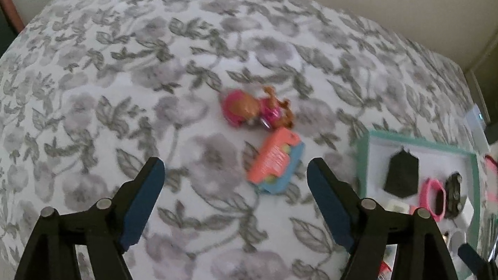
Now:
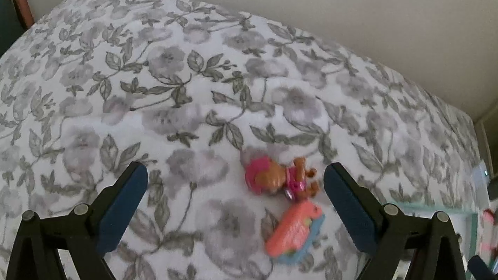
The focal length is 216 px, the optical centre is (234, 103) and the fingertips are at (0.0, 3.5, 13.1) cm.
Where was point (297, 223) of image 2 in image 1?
[276, 150]
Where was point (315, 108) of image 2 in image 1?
[286, 51]
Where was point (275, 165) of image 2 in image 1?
[248, 98]
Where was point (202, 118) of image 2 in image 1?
[183, 68]
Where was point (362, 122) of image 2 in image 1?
[336, 61]
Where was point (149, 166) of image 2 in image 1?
[138, 115]
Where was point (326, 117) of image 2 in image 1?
[298, 58]
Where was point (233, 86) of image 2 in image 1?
[210, 41]
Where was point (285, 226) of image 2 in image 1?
[264, 154]
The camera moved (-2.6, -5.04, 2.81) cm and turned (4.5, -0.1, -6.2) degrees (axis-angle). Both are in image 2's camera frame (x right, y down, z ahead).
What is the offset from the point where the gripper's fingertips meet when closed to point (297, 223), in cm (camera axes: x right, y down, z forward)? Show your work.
Same point in image 1: (276, 150)
Lens distortion: too large to triangulate
Depth by eye: about 18.3 cm
Right of the camera: about 6.2 cm
Down from the camera: about 11.9 cm
From the fingertips = (right, down, depth) - fingertips = (6.2, 11.9, 18.3) - (0.0, 3.5, 13.1) = (6.2, 8.4, 5.2) cm
Between the fingers? no
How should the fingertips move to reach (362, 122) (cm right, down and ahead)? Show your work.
Same point in image 1: (336, 61)
Lens distortion: too large to triangulate
Depth by eye: about 26.7 cm
Right of the camera: about 18.2 cm
Down from the camera: about 2.7 cm
From the fingertips = (right, down, depth) - fingertips = (18.2, 2.7, 26.7) - (0.0, 3.5, 13.1) = (18.2, -0.8, 13.6) cm
Between the fingers? no
